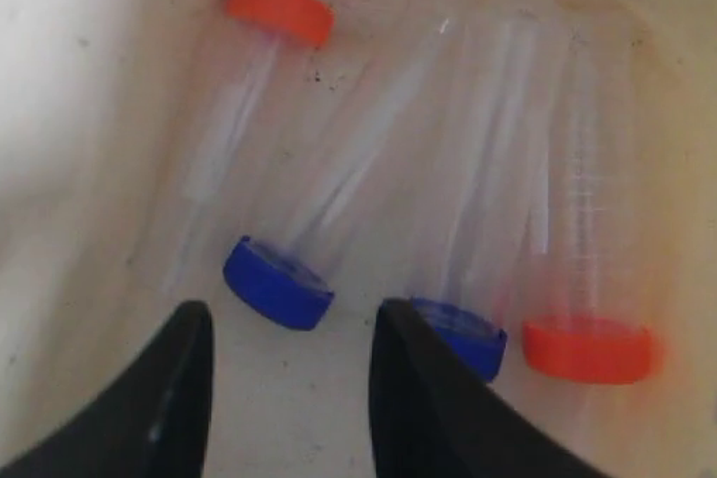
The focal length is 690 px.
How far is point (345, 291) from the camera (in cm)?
21.8
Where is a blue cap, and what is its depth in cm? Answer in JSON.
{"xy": [476, 330], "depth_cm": 20.4}
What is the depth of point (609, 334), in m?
0.200
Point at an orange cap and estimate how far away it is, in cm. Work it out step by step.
Position in the image: (586, 350)
Edges: (586, 383), (590, 316)
Size in the image = sqrt((590 - 586)**2 + (383 - 316)**2) = 67 px
True size ~ 1.9 cm
Distance = focal length * true size / size in the image = 690 * 1.9 / 67 = 19.6 cm
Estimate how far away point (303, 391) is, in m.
0.221
